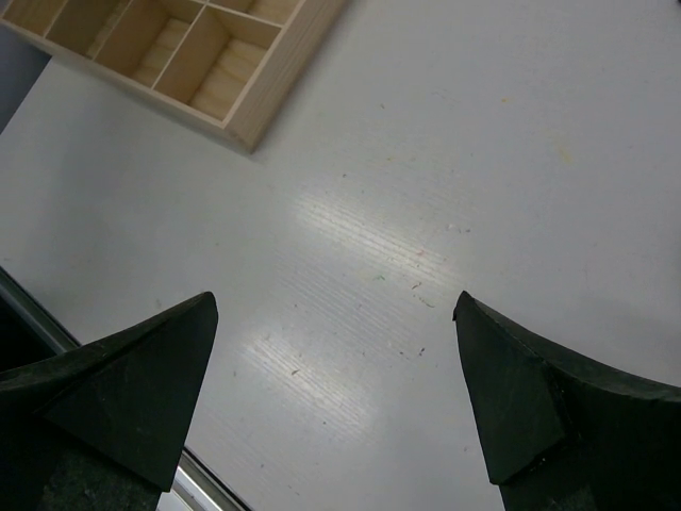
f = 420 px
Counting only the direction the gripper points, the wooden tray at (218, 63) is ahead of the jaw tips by 0.379 m.
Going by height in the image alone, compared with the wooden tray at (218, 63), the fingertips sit lower.
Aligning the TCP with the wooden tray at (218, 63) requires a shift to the left.
